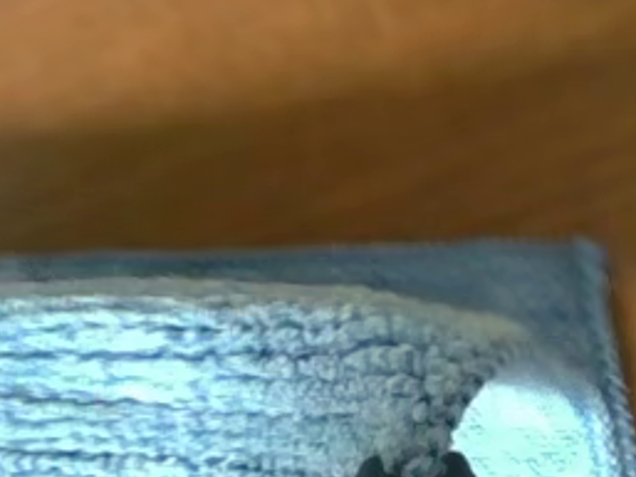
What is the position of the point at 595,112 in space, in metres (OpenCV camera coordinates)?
(0.054, -0.025, 0.152)

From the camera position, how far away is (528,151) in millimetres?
158

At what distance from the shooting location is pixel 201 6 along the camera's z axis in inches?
7.75

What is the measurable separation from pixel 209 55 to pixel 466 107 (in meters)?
0.066

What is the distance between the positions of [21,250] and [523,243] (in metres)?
0.133

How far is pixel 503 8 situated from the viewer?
0.530ft

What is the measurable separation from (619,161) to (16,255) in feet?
0.509

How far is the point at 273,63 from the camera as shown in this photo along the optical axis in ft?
0.612

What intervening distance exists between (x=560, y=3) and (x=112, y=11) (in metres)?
0.114

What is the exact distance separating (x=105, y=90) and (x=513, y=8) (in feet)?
0.346

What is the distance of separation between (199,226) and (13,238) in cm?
5.9

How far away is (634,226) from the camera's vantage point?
14.7 cm

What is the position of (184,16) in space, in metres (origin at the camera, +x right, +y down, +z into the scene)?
(-0.032, -0.054, 0.199)

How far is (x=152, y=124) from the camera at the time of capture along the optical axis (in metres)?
0.202

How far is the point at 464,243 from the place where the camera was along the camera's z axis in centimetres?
16.3

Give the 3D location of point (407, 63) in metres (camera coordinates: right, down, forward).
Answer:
(0.019, -0.038, 0.171)

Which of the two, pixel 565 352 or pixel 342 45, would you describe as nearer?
pixel 565 352

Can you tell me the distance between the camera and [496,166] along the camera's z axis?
0.527 feet

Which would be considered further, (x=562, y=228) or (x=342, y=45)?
(x=342, y=45)

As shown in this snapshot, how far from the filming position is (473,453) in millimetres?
154
